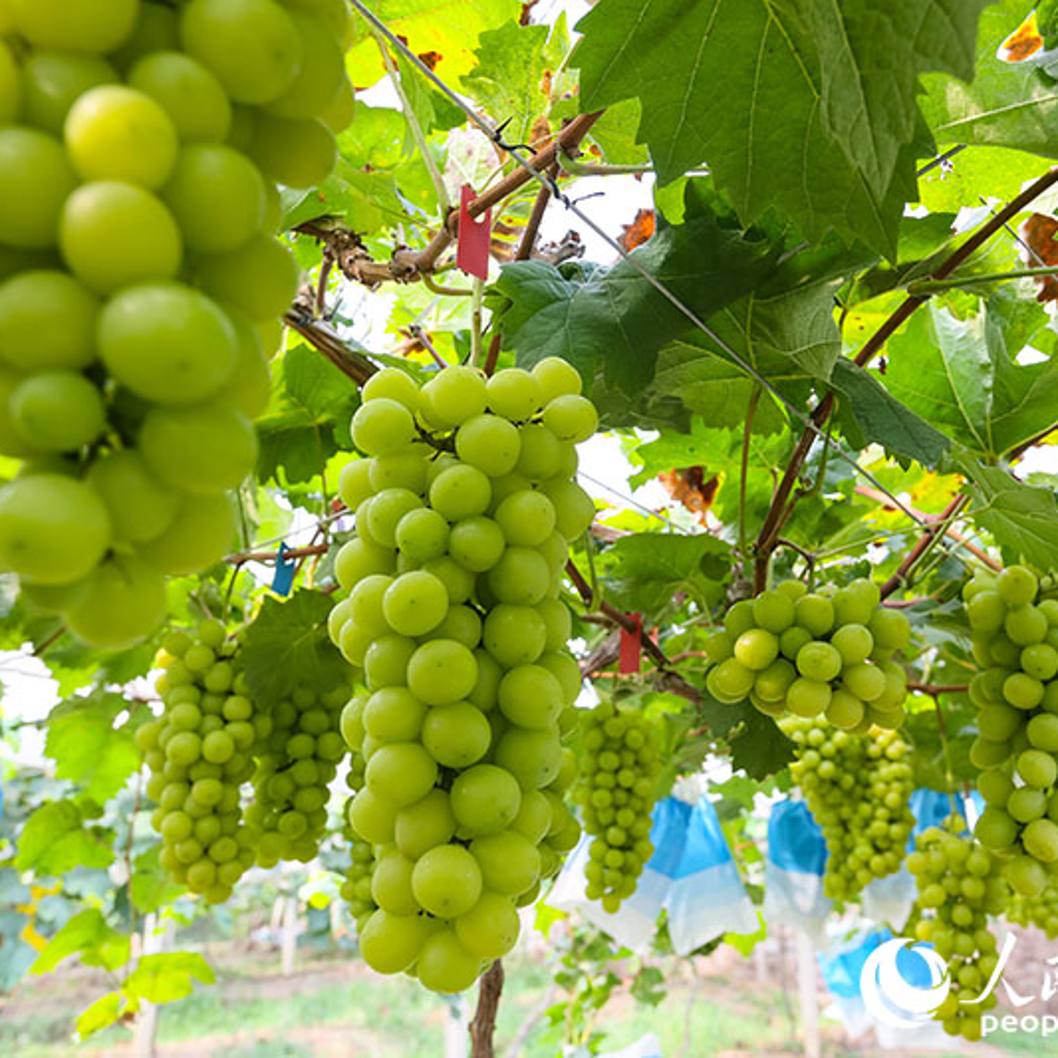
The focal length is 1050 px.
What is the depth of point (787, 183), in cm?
38.8
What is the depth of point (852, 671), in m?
0.53
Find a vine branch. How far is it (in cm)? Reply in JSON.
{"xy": [878, 346], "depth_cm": 57.3}
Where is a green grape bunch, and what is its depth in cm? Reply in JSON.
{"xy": [461, 656], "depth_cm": 33.5}
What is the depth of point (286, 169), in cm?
26.1
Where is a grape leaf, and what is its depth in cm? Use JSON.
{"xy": [630, 300], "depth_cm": 47.9}
